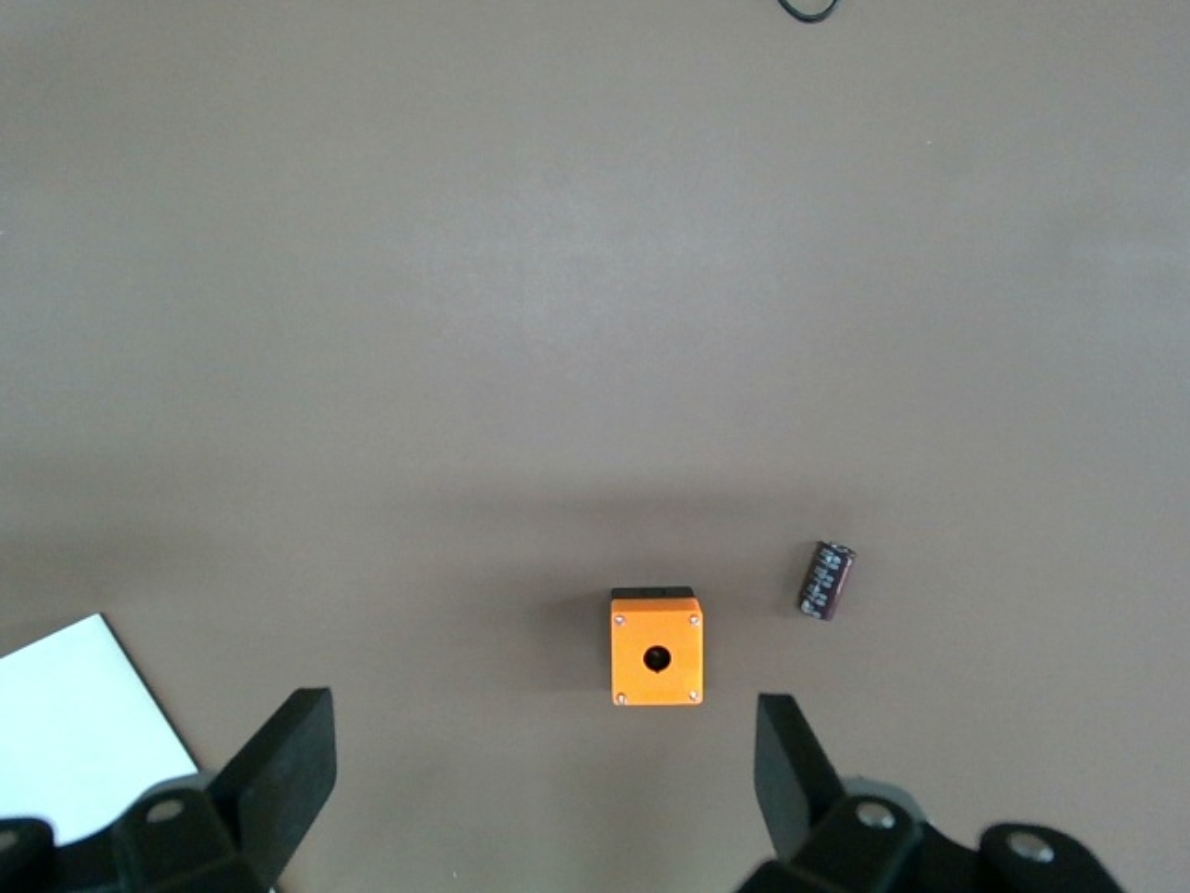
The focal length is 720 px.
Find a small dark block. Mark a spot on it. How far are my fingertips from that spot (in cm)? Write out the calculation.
Where the fingertips would meet: pixel (552, 711), depth ≈ 16.4 cm
Small dark block: pixel (828, 579), depth ≈ 59.9 cm
Ahead = object depth - fingertip depth = 59.9 - 16.4 = 43.5 cm
Right of the fingertips ≈ 20.1 cm
Down from the fingertips ≈ 4.9 cm
Total distance = √(ahead² + right² + down²) = √(43.5² + 20.1² + 4.9²) = 48.2 cm
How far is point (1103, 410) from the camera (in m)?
0.604
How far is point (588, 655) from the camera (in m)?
0.636
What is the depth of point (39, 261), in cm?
59.7
